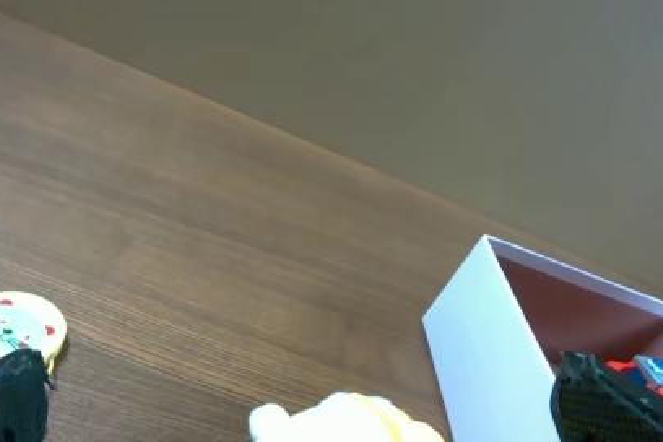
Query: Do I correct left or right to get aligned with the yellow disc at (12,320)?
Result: Confirmed: left.
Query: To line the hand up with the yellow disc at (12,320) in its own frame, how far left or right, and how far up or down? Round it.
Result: It's 0.15 m left and 0.10 m down.
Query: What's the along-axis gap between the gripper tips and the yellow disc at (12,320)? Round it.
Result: 0.14 m along the approach axis.
